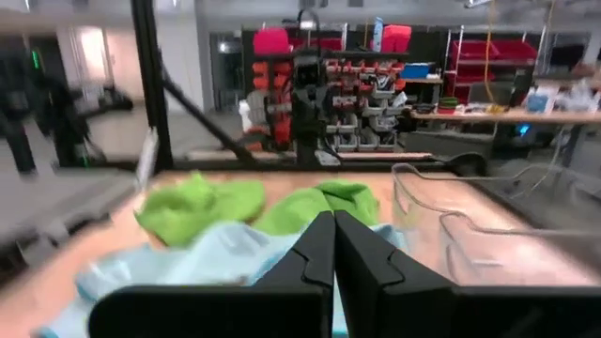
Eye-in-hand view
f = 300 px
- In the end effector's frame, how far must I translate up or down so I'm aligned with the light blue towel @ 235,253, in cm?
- It's 18.4 centimeters down in the gripper's frame.
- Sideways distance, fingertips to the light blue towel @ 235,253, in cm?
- From here, 9.9 centimeters left.
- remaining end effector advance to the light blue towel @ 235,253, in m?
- I'd say 0.237 meters.
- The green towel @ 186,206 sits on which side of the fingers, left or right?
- The green towel @ 186,206? left.
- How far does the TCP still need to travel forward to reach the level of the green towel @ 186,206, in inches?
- The green towel @ 186,206 is 13.3 inches ahead.
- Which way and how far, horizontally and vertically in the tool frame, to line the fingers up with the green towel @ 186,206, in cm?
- The gripper should go 19.6 centimeters left and 16.6 centimeters down.
